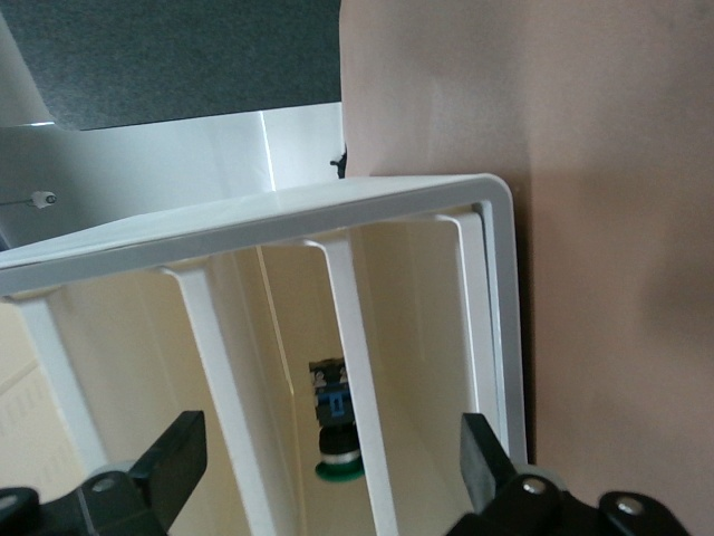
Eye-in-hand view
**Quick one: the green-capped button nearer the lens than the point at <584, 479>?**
no

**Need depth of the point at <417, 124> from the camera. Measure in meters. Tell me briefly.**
From the viewpoint of this photo, the point at <417, 124> is 0.337 meters away.

